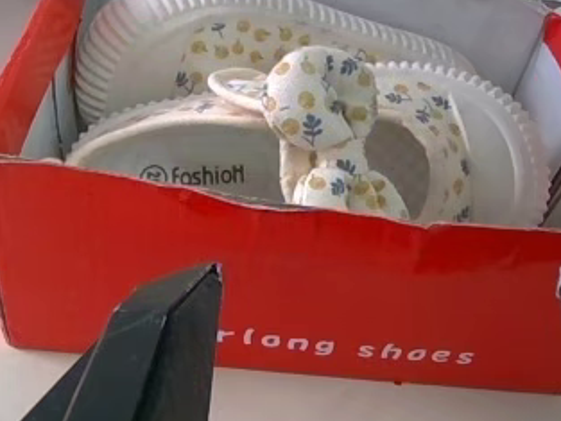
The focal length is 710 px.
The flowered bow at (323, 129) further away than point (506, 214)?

nope

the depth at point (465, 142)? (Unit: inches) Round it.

~10 in

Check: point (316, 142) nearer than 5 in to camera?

nope

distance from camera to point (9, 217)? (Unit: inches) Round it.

~7 in

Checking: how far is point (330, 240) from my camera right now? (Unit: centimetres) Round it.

~19 cm

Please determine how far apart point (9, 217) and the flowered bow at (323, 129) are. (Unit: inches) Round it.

~4 in

